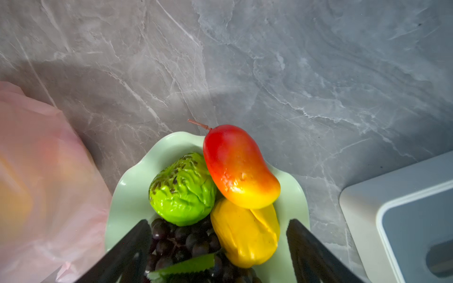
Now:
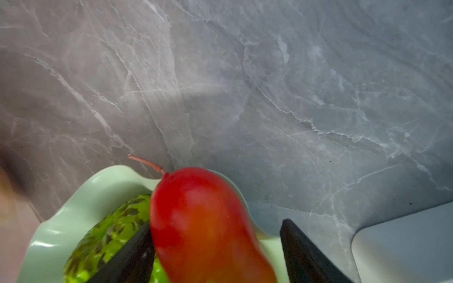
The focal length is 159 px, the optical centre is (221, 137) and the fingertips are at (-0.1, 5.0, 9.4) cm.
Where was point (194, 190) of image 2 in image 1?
[229, 135]
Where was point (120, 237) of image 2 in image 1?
[184, 168]
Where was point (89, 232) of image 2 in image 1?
[158, 174]
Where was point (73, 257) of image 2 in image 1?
[155, 182]
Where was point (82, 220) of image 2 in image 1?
[151, 170]
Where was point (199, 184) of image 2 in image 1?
[232, 132]
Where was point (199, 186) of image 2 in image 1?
[232, 133]
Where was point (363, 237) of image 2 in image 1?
[348, 193]
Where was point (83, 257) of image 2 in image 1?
[162, 181]
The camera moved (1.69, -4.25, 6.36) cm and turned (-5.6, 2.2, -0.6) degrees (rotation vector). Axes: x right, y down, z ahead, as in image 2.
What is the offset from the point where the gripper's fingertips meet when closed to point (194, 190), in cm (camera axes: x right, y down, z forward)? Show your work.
Match in image 1: (229, 135)
Lens distortion: small
With the camera's turn undone = (229, 135) rotated by (5.6, -2.2, 0.6) degrees = (223, 119)
Disparity in y = 119 - 190 = -71 px
Pixels from centre = 119 - 137 = -18 px
Depth = (focal length * move down - pixels from centre * move ahead) / disparity = (159 * (-4.25) - (-18) * 6.36) / (-71) = (-675.75 - (-114.48)) / (-71) = -561.27 / (-71) = 7.9 cm
Right of the camera = (x - centre x) * depth / focal length = (194 - 221) * 7.9 / 159 = -1.3 cm
Down from the camera = (y - centre y) * depth / focal length = (190 - 137) * 7.9 / 159 = 2.6 cm
From the fingertips = (right, down, depth) - fingertips = (-1.3, 2.6, 7.9) - (-0.1, 5.0, 9.4) = (-1.2, -2.4, -1.5) cm
Is that point where the fingertips would close? no
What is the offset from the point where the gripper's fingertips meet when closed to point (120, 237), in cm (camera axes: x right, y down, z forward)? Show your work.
Match in image 1: (184, 168)
Lens distortion: small
With the camera's turn undone = (184, 168) rotated by (5.6, -2.2, 0.6) degrees = (178, 152)
Disparity in y = 152 - 237 = -85 px
Pixels from centre = 152 - 137 = 15 px
Depth = (focal length * move down - pixels from centre * move ahead) / disparity = (159 * (-4.25) - 15 * 6.36) / (-85) = (-675.75 - 95.4) / (-85) = -771.15 / (-85) = 9.1 cm
Right of the camera: about -5.8 cm
Down from the camera: about 5.4 cm
From the fingertips = (right, down, depth) - fingertips = (-5.8, 5.4, 9.1) - (-0.1, 5.0, 9.4) = (-5.7, 0.4, -0.3) cm
Is that point where the fingertips would close? no
